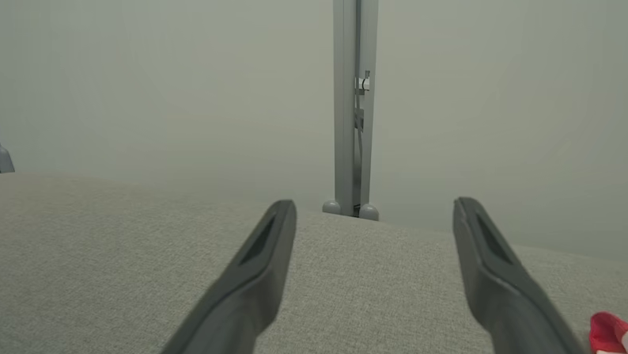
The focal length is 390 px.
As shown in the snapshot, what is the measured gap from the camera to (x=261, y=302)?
87 mm

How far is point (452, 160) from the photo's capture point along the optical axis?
0.644m

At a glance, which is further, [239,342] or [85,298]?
[85,298]

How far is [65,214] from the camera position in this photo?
51.1cm

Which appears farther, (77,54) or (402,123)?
(77,54)

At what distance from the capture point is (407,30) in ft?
2.001

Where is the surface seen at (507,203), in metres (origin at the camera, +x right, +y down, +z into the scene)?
(0.328, 0.046, 0.626)

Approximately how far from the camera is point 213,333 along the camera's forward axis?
0.073 m

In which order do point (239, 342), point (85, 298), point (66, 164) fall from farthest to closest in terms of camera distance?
point (66, 164) → point (85, 298) → point (239, 342)

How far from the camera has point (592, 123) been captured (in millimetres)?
530

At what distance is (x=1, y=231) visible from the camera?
0.473 m

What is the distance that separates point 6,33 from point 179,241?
2.783ft

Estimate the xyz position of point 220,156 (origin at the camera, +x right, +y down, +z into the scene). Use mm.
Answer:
(-190, -43, 832)

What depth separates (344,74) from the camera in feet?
2.210

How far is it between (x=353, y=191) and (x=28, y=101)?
0.806 metres

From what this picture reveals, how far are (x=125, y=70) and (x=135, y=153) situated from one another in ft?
0.592

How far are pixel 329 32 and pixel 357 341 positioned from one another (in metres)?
0.529

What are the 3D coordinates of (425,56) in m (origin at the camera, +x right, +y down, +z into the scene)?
(0.178, -0.195, 0.610)

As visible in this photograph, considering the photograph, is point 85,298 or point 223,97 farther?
point 223,97

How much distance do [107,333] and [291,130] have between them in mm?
502

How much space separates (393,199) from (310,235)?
1.086 feet

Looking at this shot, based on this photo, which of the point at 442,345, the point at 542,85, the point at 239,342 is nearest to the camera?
the point at 239,342

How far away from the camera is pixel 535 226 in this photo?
0.618 meters
